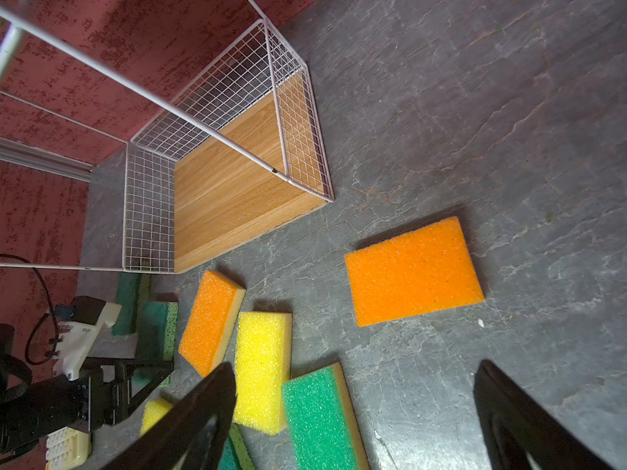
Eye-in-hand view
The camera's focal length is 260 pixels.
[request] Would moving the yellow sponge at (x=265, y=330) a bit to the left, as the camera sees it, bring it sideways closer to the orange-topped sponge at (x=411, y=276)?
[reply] no
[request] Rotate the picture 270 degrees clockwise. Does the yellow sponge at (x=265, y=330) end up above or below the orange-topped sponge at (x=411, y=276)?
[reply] below
